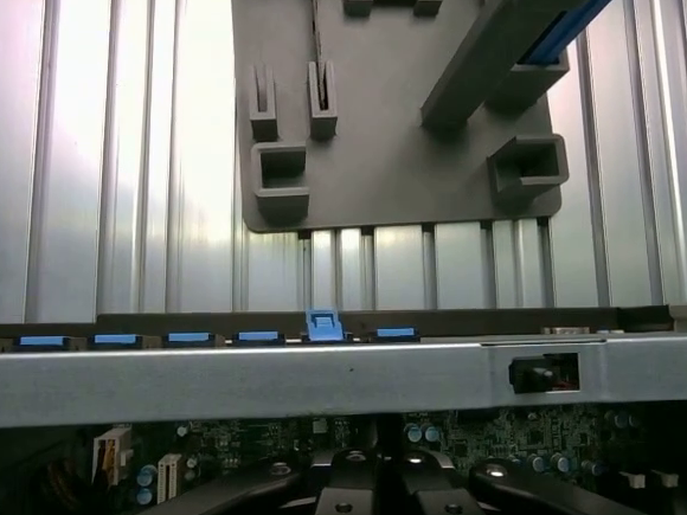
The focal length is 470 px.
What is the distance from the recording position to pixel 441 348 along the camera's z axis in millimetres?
121

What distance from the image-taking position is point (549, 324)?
0.932ft

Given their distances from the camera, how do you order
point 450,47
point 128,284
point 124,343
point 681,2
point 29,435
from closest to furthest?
point 124,343
point 29,435
point 128,284
point 450,47
point 681,2

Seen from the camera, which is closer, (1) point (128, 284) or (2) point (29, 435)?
(2) point (29, 435)

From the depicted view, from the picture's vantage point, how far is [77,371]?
0.110m

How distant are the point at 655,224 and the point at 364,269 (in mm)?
209

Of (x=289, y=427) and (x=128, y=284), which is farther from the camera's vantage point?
(x=128, y=284)

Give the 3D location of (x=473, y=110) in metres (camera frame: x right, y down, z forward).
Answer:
(0.080, -0.091, 0.290)

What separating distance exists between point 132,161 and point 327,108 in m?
0.128

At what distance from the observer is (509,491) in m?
0.095

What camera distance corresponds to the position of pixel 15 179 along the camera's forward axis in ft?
0.933

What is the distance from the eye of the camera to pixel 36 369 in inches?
4.30

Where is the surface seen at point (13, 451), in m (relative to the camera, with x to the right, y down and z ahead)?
(-0.128, 0.075, 0.176)

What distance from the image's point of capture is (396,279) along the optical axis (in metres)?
0.297

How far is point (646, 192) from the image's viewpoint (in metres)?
0.327

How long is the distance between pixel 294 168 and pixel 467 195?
0.114 metres

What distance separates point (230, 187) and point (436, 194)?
0.133 m

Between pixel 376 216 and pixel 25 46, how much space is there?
0.818ft

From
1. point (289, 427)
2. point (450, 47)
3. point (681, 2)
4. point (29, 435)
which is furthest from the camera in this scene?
point (681, 2)

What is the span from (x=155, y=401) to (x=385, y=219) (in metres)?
0.211

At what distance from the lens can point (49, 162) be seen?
289 millimetres

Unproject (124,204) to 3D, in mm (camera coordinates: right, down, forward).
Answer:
(-136, -33, 289)

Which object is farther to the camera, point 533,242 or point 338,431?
point 533,242
